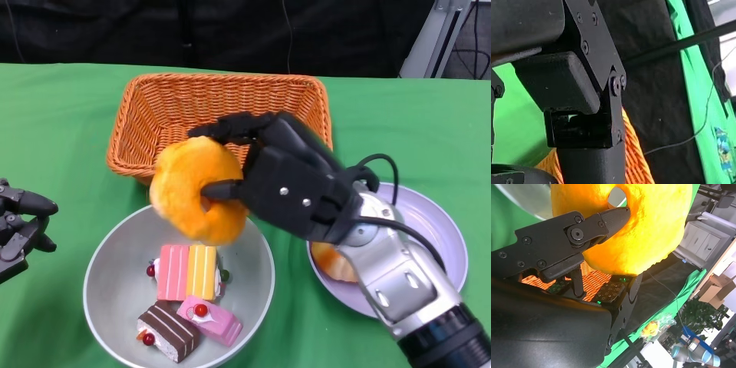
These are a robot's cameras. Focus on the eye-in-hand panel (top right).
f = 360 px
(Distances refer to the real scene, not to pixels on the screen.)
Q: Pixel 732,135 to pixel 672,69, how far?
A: A string stretched from pixel 732,135 to pixel 672,69 would measure 479 mm.
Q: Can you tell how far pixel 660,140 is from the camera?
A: From the viewpoint of this photo, pixel 660,140 is 979 mm away.
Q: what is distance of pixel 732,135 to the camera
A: The estimated depth of pixel 732,135 from the camera is 1280 mm.
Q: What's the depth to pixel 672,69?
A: The picture puts pixel 672,69 at a depth of 936 mm.
